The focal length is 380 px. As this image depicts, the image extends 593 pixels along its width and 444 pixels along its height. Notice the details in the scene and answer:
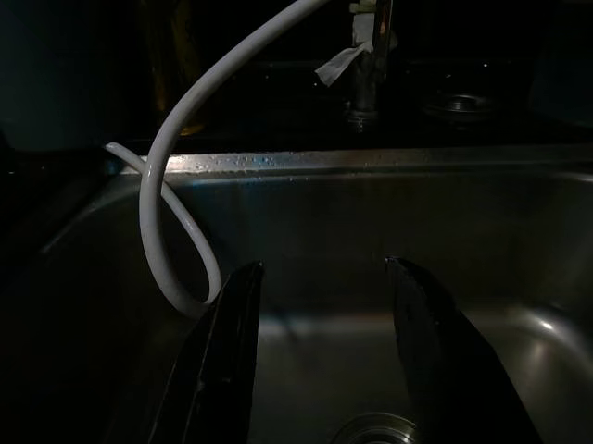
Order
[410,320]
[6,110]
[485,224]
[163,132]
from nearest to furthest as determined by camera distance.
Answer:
[410,320] → [163,132] → [6,110] → [485,224]

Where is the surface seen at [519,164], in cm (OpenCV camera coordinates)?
(21.4, -4.8, 35.8)

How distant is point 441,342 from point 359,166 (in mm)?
292

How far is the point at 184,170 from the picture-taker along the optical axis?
0.358 meters

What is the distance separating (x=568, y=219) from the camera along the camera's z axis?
1.165 ft

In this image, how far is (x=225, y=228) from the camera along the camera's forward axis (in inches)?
14.66

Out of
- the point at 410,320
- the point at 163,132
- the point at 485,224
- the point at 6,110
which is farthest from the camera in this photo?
the point at 485,224

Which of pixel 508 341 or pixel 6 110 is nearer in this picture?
pixel 6 110

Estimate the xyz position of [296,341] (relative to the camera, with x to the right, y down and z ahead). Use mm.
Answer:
(0, 145, 421)

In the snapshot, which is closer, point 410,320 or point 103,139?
point 410,320

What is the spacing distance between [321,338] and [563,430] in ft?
0.770

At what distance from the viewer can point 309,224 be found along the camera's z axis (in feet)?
1.219

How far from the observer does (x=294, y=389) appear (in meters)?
0.381

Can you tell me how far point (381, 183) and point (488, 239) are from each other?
0.129 metres

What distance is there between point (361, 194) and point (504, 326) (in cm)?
22.5

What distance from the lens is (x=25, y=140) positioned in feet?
1.080

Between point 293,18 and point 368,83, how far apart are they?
134 millimetres

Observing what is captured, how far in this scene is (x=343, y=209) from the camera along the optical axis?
0.364 metres

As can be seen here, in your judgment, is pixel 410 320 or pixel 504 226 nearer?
pixel 410 320

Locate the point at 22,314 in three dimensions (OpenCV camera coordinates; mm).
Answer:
(-175, 65, 237)

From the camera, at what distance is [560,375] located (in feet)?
1.195

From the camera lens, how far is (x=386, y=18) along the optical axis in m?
0.309

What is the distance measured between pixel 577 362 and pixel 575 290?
0.227 feet
